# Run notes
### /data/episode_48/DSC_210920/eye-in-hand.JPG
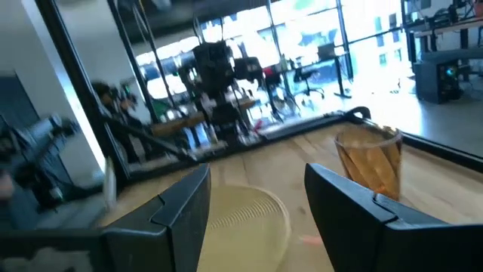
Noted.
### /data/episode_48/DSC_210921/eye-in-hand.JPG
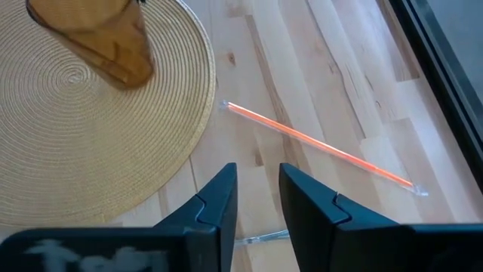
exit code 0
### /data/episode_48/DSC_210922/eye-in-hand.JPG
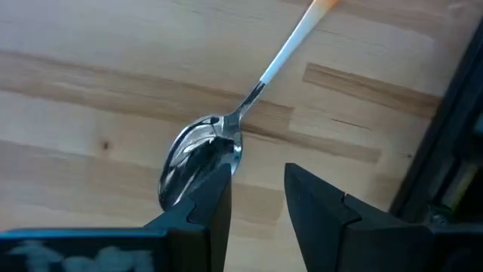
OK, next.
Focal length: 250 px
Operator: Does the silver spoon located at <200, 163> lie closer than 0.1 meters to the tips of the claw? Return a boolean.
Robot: True
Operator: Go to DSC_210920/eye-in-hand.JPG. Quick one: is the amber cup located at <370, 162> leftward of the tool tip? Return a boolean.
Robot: False
